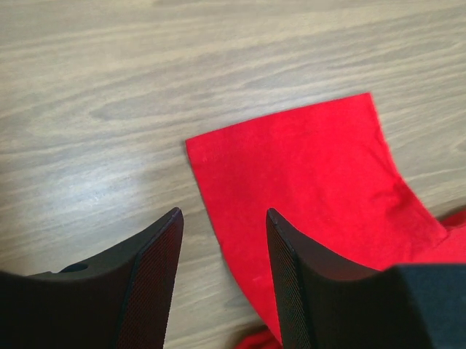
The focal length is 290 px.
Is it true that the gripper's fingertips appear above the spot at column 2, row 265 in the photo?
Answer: Yes.
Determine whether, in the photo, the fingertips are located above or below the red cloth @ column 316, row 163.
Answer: The fingertips appear below the red cloth @ column 316, row 163 in the photo.
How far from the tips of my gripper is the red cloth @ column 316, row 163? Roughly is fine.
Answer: 12 centimeters, roughly.
